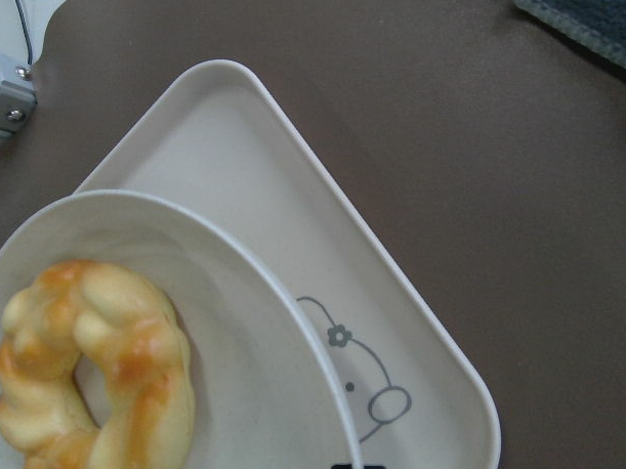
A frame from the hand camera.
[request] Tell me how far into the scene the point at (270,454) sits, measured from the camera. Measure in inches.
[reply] The camera is 7.6 in from the point at (270,454).
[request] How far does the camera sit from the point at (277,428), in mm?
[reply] That's 190 mm.
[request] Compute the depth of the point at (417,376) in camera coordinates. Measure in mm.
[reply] 185 mm, roughly.
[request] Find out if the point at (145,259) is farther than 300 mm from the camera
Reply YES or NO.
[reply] NO
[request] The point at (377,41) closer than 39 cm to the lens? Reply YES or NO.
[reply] YES
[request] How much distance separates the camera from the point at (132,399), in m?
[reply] Roughly 0.184 m.
